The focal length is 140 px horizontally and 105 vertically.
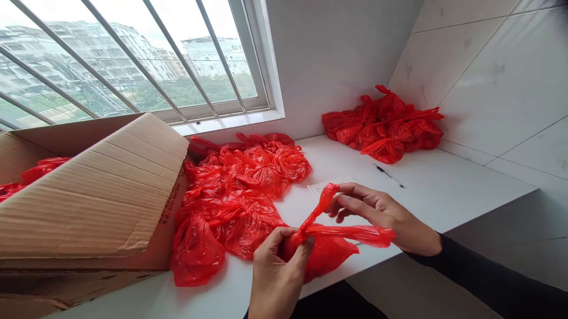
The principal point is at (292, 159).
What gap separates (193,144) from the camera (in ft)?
1.756

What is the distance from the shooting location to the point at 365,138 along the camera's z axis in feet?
1.757

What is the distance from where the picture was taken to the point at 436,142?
0.558 meters

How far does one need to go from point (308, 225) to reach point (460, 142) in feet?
2.361

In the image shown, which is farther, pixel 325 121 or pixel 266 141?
pixel 325 121

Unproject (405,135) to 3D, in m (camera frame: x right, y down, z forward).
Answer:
(0.421, -0.119, 0.521)

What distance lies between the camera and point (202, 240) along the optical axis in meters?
0.295

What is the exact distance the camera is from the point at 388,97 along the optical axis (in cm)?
57.1

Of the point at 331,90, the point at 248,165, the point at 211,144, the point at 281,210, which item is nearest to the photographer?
the point at 281,210

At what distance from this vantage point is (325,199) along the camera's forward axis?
0.190 metres

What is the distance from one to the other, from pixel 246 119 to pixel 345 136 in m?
0.480

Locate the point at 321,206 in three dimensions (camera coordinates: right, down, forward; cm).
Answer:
(4.0, 8.9, 19.6)

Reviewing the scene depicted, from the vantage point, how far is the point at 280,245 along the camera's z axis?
22.4 cm

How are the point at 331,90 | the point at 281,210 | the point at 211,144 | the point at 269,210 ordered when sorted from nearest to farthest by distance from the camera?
the point at 269,210 < the point at 281,210 < the point at 211,144 < the point at 331,90

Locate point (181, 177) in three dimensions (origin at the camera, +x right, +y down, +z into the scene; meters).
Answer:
(-0.349, 0.075, 0.440)

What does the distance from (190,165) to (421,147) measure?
87.0 centimetres

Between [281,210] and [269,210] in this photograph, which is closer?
[269,210]

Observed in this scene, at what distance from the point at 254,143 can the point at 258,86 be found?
0.363 m

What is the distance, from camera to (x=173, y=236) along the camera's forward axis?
0.315 m

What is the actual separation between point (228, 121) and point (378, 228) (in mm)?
739

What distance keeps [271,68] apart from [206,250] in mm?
725

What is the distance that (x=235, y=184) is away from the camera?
44.1cm

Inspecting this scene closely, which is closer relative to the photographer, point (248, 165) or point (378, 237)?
point (378, 237)
